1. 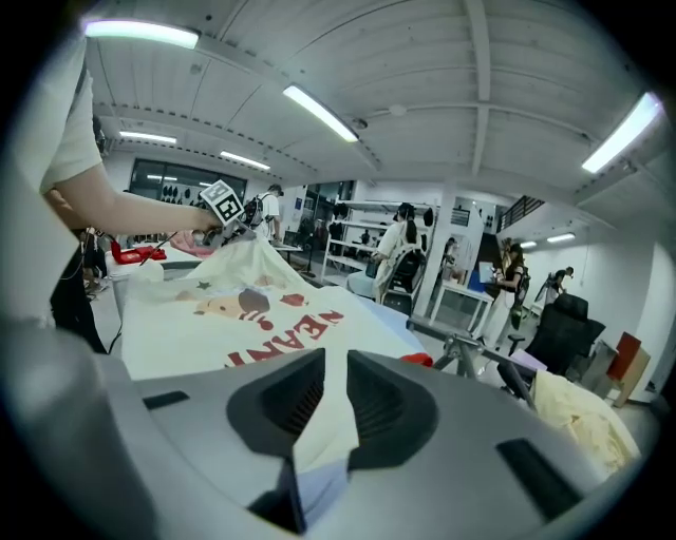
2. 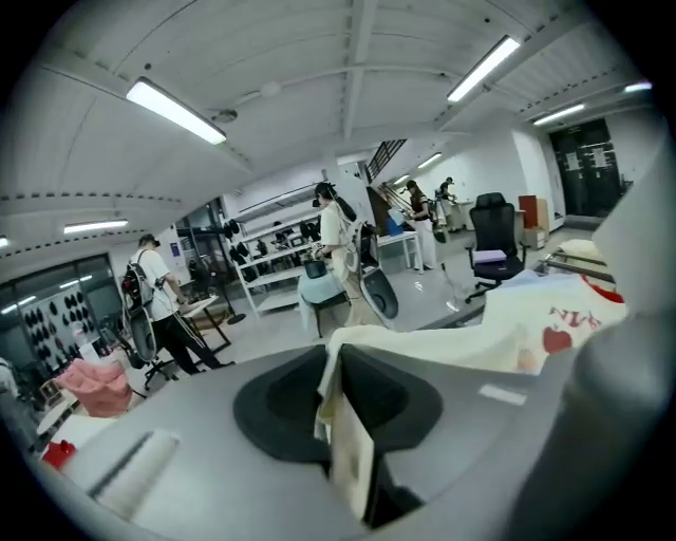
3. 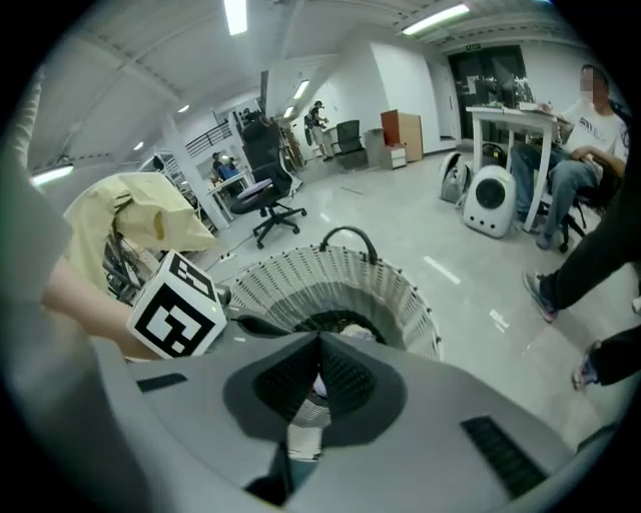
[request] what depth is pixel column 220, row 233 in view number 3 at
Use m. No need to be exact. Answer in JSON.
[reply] {"result_m": 2.5}
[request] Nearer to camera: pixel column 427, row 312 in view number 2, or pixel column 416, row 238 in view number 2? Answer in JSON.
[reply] {"result": "pixel column 427, row 312 in view number 2"}
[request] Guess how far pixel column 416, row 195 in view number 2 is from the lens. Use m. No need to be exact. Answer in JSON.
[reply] {"result_m": 2.4}
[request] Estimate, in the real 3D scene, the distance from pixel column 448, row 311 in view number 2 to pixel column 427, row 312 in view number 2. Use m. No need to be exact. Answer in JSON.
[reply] {"result_m": 0.2}
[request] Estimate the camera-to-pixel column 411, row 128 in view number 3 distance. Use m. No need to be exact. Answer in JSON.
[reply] {"result_m": 2.0}
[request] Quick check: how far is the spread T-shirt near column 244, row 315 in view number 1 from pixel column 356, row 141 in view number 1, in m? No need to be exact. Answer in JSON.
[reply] {"result_m": 3.2}
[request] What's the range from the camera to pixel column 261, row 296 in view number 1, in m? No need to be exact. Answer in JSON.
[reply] {"result_m": 0.3}
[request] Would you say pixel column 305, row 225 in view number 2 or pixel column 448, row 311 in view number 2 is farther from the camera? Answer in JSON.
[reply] {"result": "pixel column 305, row 225 in view number 2"}
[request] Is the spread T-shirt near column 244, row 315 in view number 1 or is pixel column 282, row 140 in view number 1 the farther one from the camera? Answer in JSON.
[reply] {"result": "pixel column 282, row 140 in view number 1"}
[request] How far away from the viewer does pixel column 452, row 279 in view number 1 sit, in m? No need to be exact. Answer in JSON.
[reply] {"result_m": 2.4}
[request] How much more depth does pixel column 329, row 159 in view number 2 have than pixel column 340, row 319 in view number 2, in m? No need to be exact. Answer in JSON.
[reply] {"result_m": 0.6}
